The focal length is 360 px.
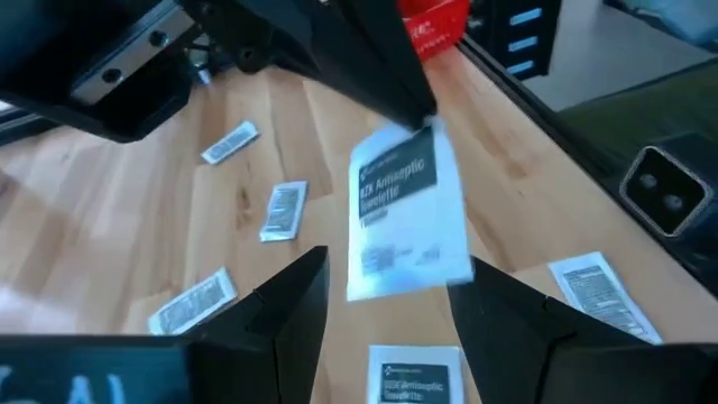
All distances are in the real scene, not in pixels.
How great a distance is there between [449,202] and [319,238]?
0.192 metres

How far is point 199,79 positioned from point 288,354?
0.535m

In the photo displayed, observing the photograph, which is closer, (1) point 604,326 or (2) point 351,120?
(1) point 604,326

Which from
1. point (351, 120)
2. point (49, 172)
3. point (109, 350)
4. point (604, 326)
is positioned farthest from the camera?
point (49, 172)

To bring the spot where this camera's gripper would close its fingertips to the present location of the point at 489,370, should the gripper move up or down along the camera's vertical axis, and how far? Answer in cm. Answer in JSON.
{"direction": "down", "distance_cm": 1.8}

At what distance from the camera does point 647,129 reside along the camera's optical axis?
49.5 cm

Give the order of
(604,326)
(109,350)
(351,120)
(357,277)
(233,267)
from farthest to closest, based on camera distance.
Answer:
1. (351,120)
2. (233,267)
3. (357,277)
4. (604,326)
5. (109,350)

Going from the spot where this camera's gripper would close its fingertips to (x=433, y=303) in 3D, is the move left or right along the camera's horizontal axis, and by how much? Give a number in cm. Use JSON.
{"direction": "right", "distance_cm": 3.4}

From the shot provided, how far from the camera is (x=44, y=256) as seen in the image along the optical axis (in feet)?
1.106

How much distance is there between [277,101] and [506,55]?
0.383m

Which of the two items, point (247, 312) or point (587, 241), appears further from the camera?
point (587, 241)

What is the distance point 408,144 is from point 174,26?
0.297 feet

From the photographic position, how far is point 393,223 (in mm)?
112

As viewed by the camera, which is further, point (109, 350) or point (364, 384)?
point (364, 384)

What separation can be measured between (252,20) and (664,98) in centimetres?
63.6

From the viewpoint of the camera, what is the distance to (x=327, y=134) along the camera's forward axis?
0.365 m

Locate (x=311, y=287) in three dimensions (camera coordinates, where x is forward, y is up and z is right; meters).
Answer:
(0.079, -0.018, -0.011)

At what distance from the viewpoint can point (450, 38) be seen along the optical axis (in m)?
0.409

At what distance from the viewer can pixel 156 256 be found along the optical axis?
0.305 meters

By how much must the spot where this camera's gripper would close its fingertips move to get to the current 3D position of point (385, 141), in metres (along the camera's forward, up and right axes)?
(0.017, 0.041, -0.002)

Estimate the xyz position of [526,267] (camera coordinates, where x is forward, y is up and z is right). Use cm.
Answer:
(22.7, -3.9, 10.3)

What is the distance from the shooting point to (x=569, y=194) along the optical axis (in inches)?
10.05

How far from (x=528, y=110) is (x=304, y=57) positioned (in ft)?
0.853

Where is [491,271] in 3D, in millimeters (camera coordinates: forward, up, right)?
(90, -16, 32)

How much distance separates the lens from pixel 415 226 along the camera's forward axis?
0.104 meters

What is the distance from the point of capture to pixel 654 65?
4.691 feet

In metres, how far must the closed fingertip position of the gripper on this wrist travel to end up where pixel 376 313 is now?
0.128
